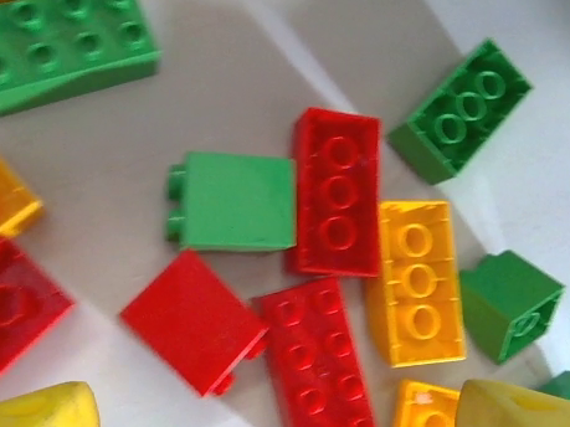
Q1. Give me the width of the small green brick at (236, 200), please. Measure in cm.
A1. 4.0cm

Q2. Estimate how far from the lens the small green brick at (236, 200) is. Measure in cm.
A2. 16.7cm

